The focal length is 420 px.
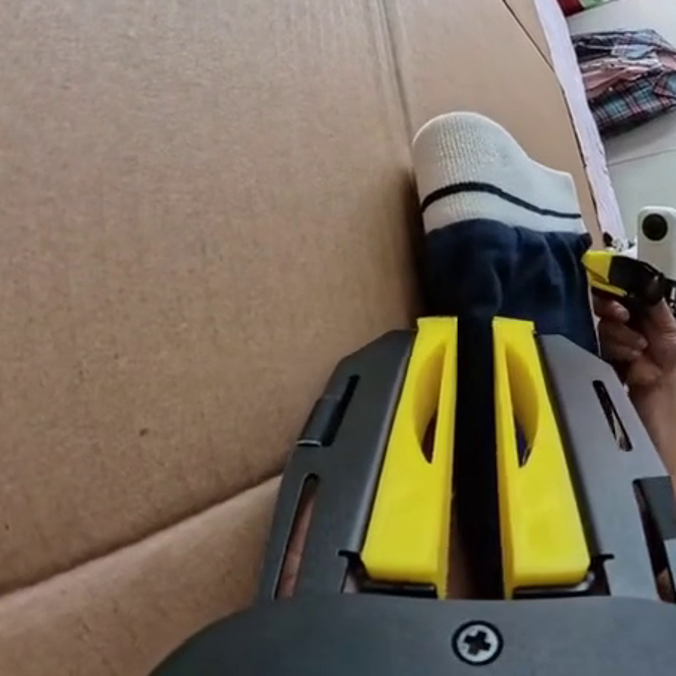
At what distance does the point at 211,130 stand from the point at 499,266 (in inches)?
7.13

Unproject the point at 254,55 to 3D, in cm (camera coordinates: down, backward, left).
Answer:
(-14.4, -19.3, 5.2)

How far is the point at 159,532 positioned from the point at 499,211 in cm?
25.1

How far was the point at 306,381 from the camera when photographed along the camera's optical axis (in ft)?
0.64

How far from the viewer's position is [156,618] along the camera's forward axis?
12.4 cm

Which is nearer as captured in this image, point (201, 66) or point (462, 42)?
point (201, 66)

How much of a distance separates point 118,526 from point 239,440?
0.188 ft

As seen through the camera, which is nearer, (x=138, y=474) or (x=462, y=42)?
(x=138, y=474)

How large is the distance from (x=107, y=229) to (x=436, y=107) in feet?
1.00

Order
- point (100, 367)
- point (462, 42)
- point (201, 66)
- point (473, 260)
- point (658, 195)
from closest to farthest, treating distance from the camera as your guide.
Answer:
point (100, 367) → point (201, 66) → point (473, 260) → point (462, 42) → point (658, 195)

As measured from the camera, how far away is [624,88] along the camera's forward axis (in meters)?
1.87

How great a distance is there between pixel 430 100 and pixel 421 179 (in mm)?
126

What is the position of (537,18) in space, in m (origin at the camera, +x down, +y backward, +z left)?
(-0.943, -0.902, -0.513)

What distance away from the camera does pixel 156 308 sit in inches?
5.87

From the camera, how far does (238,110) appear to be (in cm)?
18.4

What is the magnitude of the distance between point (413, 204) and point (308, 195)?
0.335 ft

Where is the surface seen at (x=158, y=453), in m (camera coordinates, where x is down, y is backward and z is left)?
(0.039, -0.141, 0.064)

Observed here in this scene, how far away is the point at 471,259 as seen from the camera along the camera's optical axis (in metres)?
0.24

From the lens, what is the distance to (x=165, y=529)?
136 millimetres

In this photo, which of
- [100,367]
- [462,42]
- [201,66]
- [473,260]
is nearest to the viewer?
[100,367]

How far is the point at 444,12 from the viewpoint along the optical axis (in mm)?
393

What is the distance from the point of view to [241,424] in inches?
6.56
